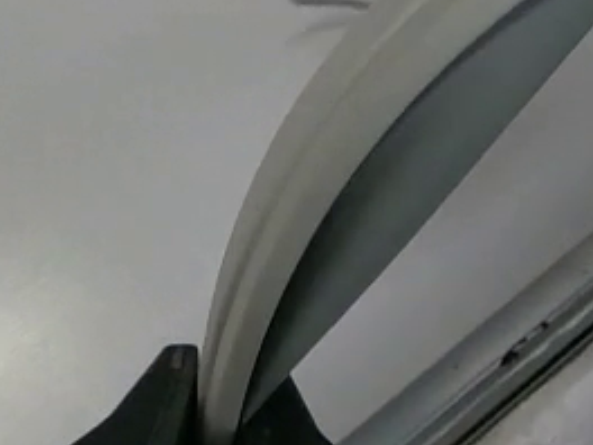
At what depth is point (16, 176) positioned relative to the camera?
0.422 metres

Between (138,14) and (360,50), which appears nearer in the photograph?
(360,50)

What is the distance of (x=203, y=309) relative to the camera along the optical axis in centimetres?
43.2

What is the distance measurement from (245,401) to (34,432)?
330mm

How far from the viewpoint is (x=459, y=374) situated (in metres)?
0.455

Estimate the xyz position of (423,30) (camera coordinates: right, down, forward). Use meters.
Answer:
(0.014, -0.021, 0.099)

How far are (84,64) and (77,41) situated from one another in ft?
0.039

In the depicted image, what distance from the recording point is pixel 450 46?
0.323 feet

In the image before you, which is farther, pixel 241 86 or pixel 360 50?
pixel 241 86

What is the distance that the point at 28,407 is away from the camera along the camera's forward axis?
0.408 m

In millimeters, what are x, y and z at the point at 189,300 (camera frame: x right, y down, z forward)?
(-53, 38, 431)

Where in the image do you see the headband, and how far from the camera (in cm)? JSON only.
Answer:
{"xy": [486, 19], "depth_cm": 9.7}

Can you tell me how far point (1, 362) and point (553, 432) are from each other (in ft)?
0.916

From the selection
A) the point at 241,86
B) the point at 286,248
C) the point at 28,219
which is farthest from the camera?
the point at 241,86

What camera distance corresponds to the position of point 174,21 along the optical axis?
449 mm

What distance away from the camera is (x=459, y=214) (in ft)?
1.527

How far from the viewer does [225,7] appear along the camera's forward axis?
0.455 metres

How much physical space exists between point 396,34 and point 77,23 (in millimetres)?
366
